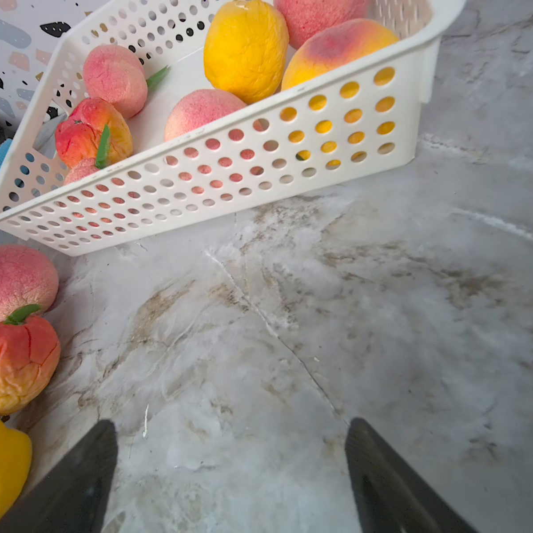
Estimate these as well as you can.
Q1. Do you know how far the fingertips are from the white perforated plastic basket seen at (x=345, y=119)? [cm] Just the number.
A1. 14.6

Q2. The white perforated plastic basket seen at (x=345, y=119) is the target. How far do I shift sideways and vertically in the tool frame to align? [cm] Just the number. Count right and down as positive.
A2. [5.7, -8.2]

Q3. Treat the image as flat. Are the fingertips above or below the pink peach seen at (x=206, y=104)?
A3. below

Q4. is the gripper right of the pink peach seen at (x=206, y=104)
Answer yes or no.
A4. yes

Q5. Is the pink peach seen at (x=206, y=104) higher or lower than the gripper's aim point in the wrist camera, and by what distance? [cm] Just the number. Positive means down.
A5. -8.8

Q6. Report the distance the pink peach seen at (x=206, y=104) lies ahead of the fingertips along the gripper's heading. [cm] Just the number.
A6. 14.9

